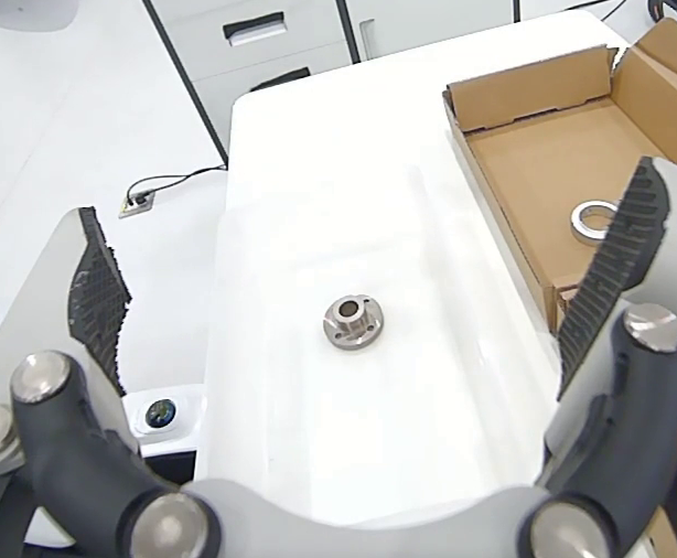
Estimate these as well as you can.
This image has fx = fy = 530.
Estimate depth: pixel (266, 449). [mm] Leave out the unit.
462
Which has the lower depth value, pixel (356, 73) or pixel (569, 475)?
pixel (569, 475)
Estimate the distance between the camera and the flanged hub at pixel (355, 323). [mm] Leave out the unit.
486
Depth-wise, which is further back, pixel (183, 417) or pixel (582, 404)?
pixel (183, 417)
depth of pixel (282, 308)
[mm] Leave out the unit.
548
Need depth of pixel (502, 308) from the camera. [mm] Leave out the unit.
482
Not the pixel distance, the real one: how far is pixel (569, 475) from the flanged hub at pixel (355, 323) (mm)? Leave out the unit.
417
